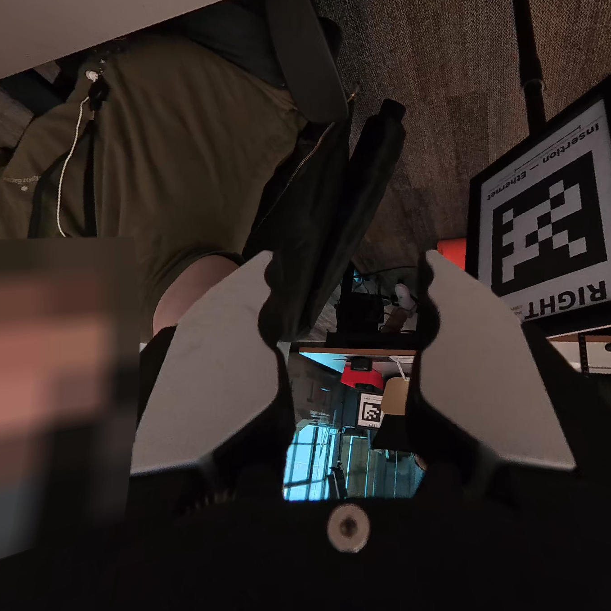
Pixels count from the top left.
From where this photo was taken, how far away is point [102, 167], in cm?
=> Maybe 53.4 cm.
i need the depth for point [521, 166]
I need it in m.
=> About 0.472 m from the camera.
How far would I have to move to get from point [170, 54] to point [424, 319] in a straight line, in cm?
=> Straight line: 64.0 cm.
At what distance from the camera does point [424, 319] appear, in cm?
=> Roughly 10.0 cm from the viewpoint.
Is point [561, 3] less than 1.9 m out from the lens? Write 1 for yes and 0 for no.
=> 1
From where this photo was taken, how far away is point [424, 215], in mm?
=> 1897 mm from the camera.
